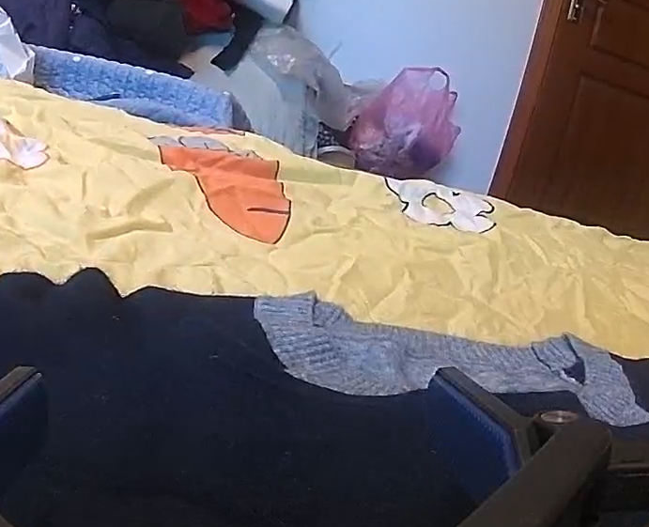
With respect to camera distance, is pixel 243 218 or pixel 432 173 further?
pixel 432 173

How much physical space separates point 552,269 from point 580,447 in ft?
1.38

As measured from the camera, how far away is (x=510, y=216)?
585 mm

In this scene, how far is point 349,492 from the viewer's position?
19.6 cm

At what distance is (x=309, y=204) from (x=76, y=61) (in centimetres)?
42.7

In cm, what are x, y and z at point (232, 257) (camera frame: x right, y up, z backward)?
(-4.9, 0.3, -37.1)

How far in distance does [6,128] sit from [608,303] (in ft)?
1.38

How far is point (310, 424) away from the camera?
22.3 cm

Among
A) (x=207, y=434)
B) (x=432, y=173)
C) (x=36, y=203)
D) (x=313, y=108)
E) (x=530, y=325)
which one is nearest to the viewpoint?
(x=207, y=434)

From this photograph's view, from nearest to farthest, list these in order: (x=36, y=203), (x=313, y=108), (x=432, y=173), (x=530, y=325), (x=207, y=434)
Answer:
(x=207, y=434), (x=36, y=203), (x=530, y=325), (x=313, y=108), (x=432, y=173)

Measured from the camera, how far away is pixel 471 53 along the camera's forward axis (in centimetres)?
219.4

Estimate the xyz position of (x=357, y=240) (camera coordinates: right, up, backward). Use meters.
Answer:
(0.021, 0.015, -0.444)

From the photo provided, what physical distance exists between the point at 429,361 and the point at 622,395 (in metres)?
0.10

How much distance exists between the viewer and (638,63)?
2.18 m

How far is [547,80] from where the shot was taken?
2.19 meters

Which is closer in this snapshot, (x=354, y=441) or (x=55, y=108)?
(x=354, y=441)

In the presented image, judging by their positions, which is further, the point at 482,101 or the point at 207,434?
the point at 482,101

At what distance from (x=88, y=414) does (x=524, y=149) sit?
2227mm

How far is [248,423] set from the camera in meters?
0.21

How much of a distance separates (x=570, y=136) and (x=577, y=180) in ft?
0.51

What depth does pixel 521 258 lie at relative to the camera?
0.49 m

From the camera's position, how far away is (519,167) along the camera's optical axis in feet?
7.49

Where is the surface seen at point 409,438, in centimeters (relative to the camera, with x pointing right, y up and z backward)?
(2.9, -5.8, -22.9)
